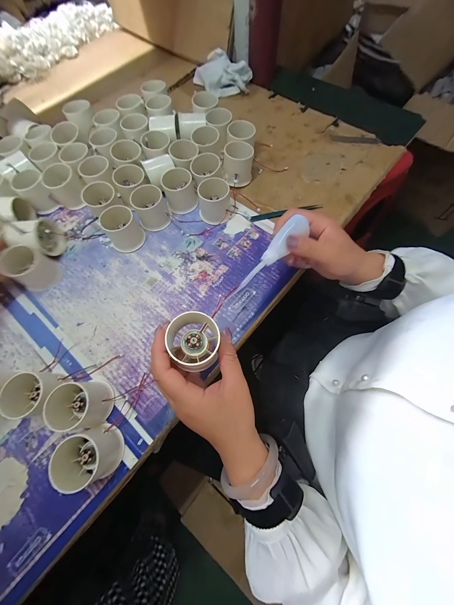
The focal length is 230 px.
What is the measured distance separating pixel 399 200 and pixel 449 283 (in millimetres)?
1068

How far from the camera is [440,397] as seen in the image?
17.8 cm

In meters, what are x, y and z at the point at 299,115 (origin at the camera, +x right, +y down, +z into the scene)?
(0.157, -0.406, 0.489)

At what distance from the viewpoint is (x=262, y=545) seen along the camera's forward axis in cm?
22.1

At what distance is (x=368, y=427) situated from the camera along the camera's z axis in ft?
0.659

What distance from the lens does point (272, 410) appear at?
37.5 centimetres

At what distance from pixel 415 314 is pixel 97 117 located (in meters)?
0.609

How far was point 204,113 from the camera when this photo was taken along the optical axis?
0.424 metres

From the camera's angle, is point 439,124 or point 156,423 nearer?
point 156,423

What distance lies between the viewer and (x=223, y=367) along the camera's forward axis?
0.224 m

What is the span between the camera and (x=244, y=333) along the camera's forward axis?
1.052ft

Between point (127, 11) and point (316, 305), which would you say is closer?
point (316, 305)

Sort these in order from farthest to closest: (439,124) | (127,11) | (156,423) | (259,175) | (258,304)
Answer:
(439,124) → (127,11) → (259,175) → (258,304) → (156,423)

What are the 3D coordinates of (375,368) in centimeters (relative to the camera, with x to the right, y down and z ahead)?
(15.2, 6.7, 23.1)

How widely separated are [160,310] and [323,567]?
32.4cm

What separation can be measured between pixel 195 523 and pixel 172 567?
0.570 feet

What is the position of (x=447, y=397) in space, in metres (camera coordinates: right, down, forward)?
(0.171, 0.074, 0.175)

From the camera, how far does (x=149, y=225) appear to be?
0.393 metres

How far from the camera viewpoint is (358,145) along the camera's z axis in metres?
0.449

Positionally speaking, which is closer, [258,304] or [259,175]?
[258,304]

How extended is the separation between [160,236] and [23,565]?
0.435 metres

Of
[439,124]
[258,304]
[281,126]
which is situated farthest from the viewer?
[439,124]

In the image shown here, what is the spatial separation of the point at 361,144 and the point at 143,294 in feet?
1.671
